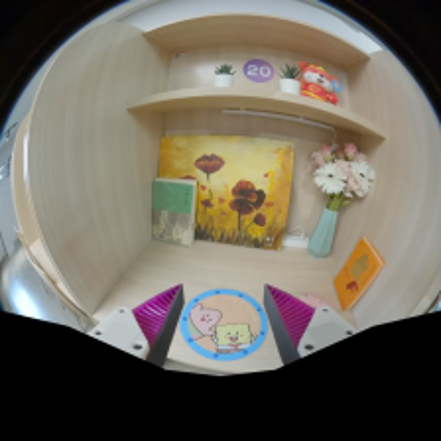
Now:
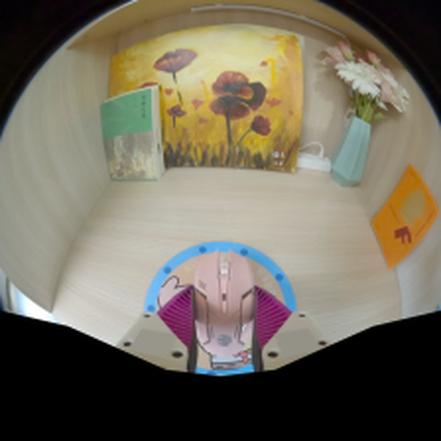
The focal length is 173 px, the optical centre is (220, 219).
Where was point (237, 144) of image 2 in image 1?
[243, 231]
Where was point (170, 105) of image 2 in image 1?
[203, 198]
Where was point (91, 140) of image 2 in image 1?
[145, 207]
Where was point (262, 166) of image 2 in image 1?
[259, 246]
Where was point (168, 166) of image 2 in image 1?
[196, 238]
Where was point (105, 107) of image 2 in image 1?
[156, 184]
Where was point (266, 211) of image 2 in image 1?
[257, 275]
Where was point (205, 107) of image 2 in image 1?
[226, 204]
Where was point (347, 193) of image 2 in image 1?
[318, 263]
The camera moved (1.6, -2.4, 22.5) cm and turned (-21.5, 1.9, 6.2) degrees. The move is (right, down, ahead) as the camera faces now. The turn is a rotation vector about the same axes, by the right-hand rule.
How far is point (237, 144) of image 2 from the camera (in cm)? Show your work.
In image 1: (243, 231)
Lens distortion: too large to triangulate
Depth by eye ≈ 37.4 cm
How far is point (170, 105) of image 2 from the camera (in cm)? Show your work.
In image 1: (203, 198)
Lens distortion: too large to triangulate
Depth by eye ≈ 32.8 cm
